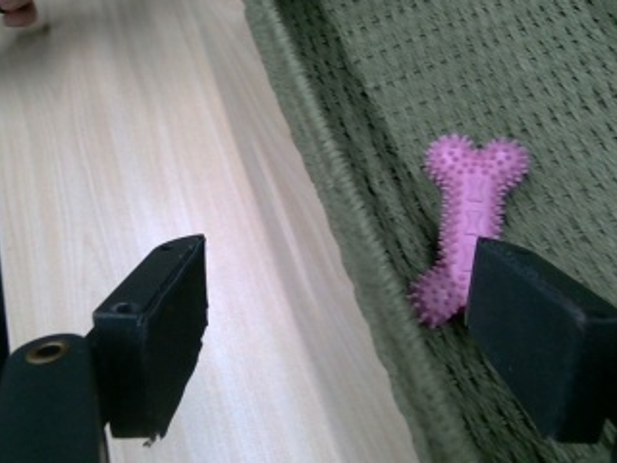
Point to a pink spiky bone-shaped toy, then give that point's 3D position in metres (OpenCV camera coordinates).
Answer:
(469, 220), at (0.089, -0.006, 0.234)

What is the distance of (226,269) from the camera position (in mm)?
282

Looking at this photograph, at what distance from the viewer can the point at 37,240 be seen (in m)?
0.310

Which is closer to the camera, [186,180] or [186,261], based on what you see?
[186,261]

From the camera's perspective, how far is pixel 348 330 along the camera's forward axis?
258 millimetres

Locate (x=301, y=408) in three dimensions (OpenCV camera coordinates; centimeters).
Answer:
(-0.4, 10.5, 24.8)

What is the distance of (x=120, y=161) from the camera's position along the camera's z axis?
323 mm

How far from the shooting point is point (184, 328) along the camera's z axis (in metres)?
0.085

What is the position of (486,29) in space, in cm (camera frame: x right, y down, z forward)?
(13.1, -14.8, 31.0)

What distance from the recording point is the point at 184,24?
1.179 feet

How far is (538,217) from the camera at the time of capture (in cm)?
26.0

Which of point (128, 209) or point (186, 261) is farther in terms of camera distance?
point (128, 209)

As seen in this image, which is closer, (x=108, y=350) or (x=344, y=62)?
(x=108, y=350)

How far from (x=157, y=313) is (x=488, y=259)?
7.1 centimetres

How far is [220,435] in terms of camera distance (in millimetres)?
249

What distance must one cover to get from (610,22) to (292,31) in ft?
0.745

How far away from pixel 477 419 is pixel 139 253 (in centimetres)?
23.8
